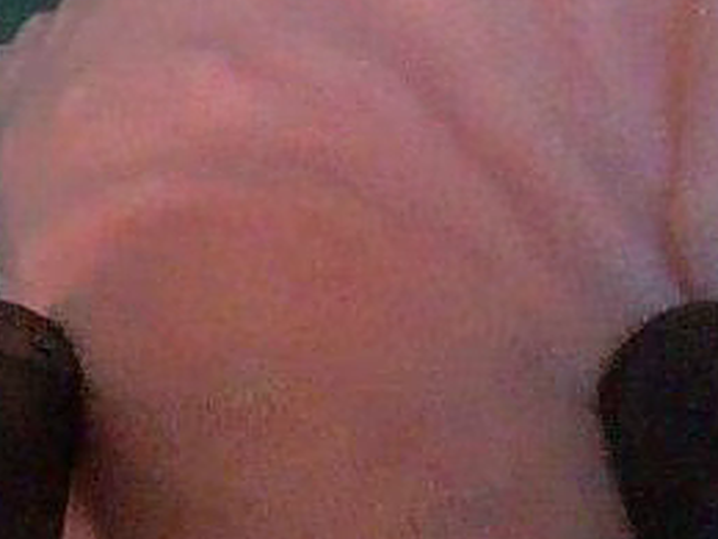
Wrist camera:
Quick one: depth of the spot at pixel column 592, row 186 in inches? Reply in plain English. Its depth is about 4.2 inches.
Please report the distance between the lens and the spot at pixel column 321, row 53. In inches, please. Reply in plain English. 4.6 inches from the camera.
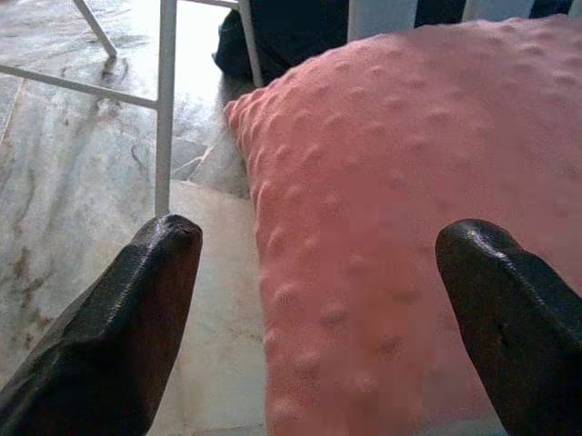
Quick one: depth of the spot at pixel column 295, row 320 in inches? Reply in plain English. Its depth is about 5.2 inches.
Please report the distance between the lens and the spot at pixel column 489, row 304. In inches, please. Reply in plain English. 2.9 inches from the camera.
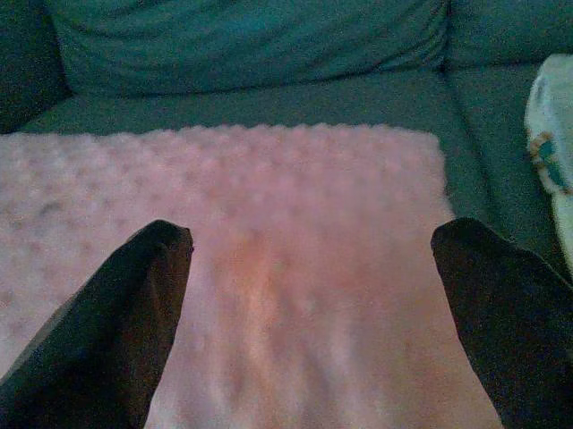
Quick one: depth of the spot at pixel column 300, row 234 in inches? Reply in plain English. Its depth is about 6.2 inches.
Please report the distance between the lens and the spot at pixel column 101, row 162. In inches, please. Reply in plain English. 8.3 inches from the camera.
